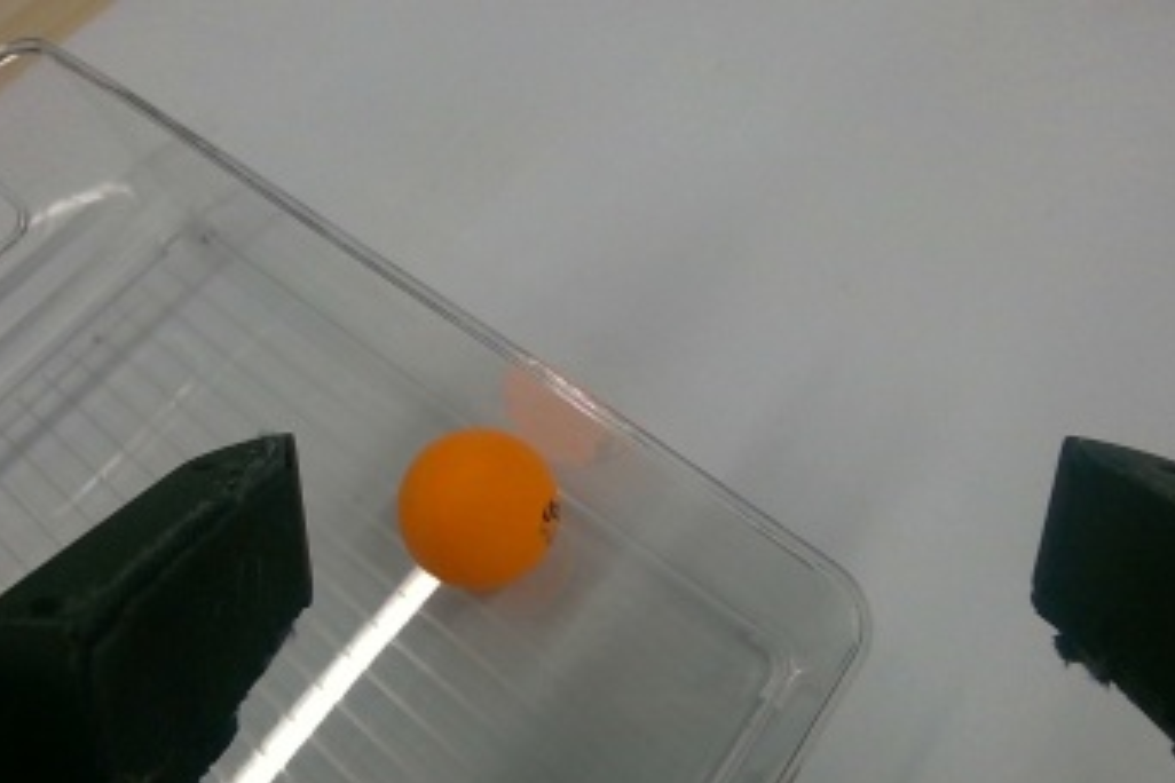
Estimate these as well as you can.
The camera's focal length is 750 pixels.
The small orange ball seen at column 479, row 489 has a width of 38 mm.
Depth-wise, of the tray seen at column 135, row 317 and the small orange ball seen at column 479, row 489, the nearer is the small orange ball.
